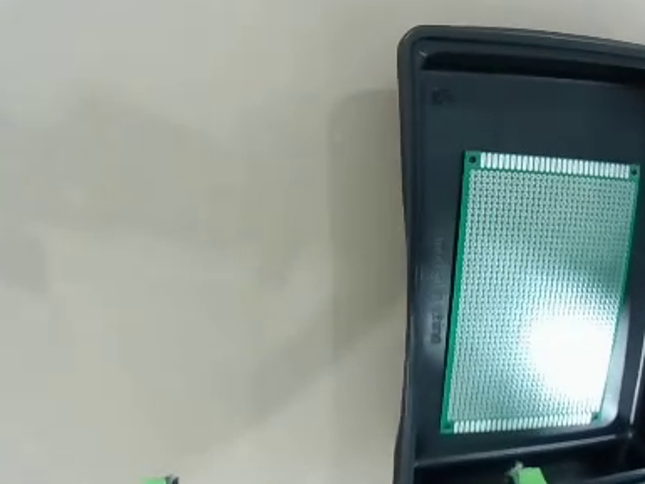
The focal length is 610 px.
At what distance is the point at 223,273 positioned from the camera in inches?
8.98

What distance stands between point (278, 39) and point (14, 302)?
0.146 metres

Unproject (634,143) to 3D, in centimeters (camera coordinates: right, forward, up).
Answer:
(13.1, 23.0, 4.4)

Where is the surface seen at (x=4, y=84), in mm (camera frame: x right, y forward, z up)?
(-122, 205, 63)

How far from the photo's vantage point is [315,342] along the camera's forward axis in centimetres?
23.7

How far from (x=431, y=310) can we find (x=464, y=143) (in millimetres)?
67

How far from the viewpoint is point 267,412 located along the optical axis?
0.242m

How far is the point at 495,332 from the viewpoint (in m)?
0.242

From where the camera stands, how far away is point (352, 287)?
9.19 inches

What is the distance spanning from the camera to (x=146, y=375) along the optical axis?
0.767 feet

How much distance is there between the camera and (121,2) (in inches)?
8.01

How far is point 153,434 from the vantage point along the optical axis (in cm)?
23.9

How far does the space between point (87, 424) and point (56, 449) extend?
0.022 metres

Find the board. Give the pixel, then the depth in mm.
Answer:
(540, 293), 241 mm

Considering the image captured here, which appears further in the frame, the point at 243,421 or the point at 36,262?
the point at 243,421

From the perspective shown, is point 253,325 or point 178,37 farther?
point 253,325

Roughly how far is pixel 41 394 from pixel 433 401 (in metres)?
0.168
